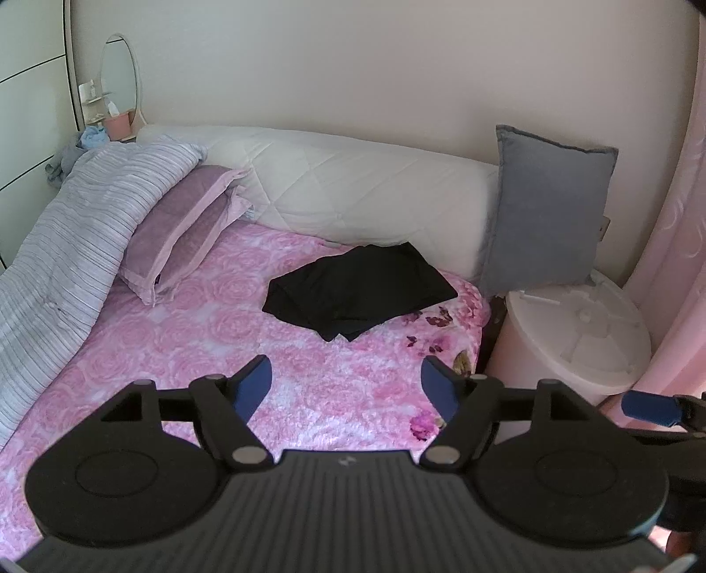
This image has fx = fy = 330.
Query: Kindly provide the distance between the bed at 146,353 and the striped grey duvet at 66,247.
Result: 374 mm.
Query: Could you tell me how far apart the black garment at 358,291 and the long white quilted bolster at 353,185 really are?
Result: 291 mm.
Query: What is the depth value of point 252,271?
Result: 860 mm.
Query: Camera distance of the grey cushion at 547,211?
Result: 675 mm.
Query: In this image, is the striped grey duvet at 66,247 over 1300 mm away from the camera? True or false?
Result: False.
Query: Give me the range from the camera to the lilac pillow at 181,228.
Result: 727 mm.
Query: Depth to the bed at 146,353, please.
Result: 653 mm.
